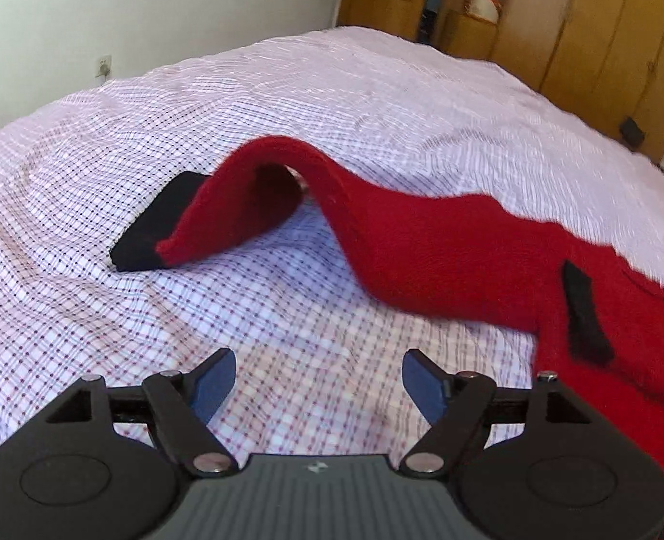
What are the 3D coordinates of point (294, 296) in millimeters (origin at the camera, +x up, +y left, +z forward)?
(-18, 25, 240)

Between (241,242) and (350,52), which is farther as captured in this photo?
(350,52)

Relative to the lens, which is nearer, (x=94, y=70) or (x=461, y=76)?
(x=461, y=76)

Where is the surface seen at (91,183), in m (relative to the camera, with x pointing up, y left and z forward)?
(0.078, 0.214, 0.265)

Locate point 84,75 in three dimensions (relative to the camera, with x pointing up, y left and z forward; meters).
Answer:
(0.910, 1.139, 1.205)

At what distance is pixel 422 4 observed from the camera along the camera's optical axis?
7.826 ft

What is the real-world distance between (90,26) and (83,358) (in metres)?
1.74

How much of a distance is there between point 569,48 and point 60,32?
3050 mm

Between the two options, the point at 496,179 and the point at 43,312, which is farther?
the point at 496,179

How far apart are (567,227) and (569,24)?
2.58 m

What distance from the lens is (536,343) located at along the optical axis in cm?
24.9

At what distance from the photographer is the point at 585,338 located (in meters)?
0.24

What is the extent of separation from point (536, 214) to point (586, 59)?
2583mm

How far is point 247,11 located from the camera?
192.0 cm

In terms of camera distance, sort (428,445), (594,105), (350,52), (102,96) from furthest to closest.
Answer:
(594,105) → (350,52) → (102,96) → (428,445)

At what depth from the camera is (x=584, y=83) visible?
74.87 inches

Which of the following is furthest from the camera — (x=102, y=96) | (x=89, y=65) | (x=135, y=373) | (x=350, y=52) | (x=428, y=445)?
(x=89, y=65)

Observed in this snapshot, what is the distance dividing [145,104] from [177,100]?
4.3 cm

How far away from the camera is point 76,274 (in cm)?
20.6

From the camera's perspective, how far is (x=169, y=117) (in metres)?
0.37

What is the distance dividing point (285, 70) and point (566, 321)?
59.7cm

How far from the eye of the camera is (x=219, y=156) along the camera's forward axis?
0.33 meters

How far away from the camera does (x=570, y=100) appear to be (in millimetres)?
2021
